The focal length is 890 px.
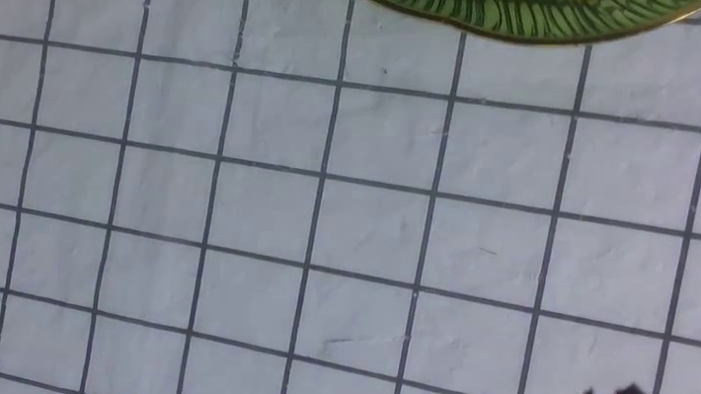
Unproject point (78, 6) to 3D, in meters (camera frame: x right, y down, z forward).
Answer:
(-0.125, -0.088, 0.409)

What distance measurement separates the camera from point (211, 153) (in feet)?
1.310

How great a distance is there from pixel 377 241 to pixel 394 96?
0.206ft

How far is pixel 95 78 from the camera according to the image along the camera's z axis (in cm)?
40.7

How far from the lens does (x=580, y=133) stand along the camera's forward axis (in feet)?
1.229

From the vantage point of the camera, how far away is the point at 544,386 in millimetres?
369

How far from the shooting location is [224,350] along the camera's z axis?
39.5 centimetres

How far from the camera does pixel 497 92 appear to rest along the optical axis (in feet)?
1.258

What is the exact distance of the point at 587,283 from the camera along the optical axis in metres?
0.369

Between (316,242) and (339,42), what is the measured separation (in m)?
0.088

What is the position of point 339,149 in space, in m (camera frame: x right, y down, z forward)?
(-0.005, -0.021, 0.392)

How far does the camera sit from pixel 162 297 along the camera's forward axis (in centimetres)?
40.0

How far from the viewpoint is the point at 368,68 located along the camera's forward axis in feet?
1.295

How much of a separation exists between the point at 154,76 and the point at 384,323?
15.2 cm

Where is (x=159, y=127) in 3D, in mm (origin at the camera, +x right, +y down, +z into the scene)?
(-87, -32, 403)

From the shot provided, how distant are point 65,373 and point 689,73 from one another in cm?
29.6

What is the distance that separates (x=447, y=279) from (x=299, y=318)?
2.60 inches

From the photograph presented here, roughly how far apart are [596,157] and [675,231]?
1.63 inches
